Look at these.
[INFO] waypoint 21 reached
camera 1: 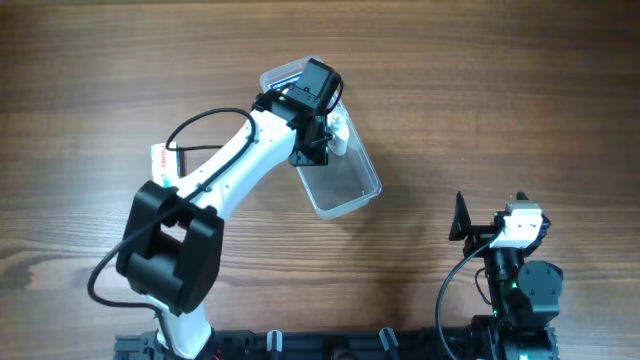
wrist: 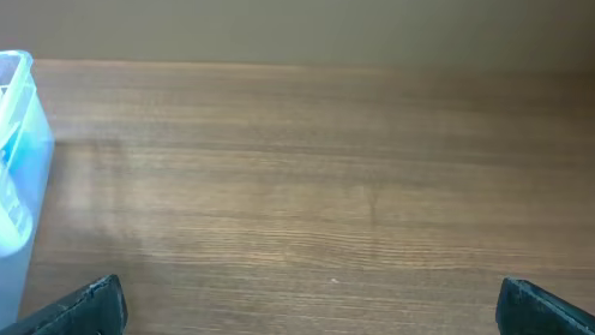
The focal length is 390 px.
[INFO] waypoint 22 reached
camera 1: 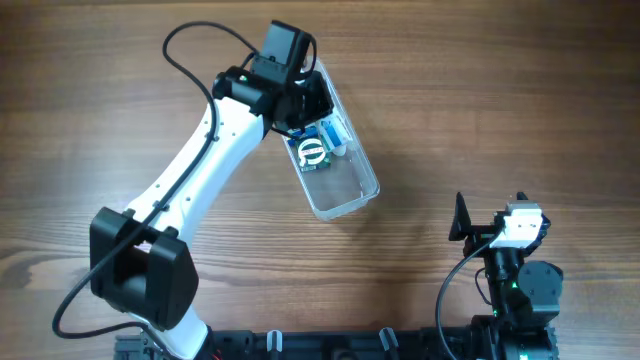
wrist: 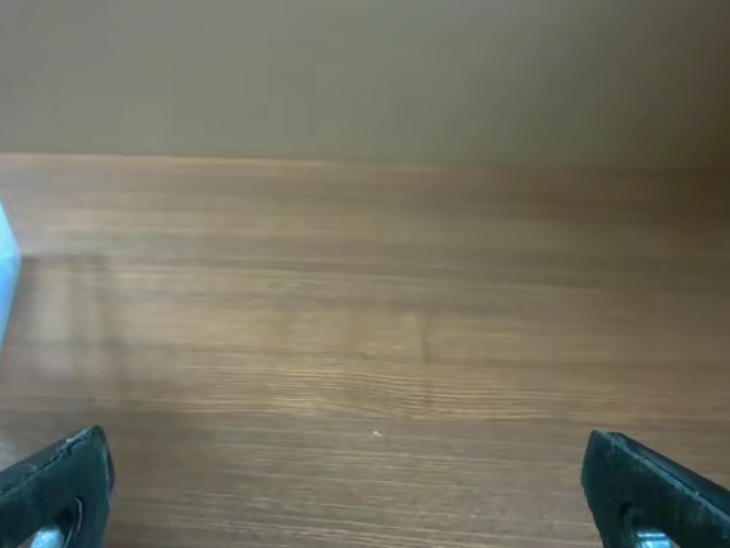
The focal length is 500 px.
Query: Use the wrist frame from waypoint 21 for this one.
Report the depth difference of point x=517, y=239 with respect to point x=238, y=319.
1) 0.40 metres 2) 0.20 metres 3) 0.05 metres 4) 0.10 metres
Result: 3
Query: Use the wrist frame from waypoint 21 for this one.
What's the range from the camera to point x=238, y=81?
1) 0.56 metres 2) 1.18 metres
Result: 1
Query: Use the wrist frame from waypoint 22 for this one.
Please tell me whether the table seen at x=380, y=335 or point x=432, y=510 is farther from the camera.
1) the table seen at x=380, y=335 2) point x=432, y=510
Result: 1
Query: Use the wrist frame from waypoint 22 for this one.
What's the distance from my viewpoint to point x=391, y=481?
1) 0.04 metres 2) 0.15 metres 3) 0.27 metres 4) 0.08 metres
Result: 3
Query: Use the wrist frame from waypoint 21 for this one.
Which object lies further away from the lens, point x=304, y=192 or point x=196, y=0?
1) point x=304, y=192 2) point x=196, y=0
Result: 2
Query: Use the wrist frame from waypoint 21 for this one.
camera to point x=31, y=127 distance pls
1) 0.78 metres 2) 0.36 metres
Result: 2
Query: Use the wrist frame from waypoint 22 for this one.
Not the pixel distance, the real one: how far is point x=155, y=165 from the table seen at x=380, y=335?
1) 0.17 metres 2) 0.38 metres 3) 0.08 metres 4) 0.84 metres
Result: 2
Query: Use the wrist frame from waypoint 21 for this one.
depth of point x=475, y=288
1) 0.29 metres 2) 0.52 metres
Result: 1
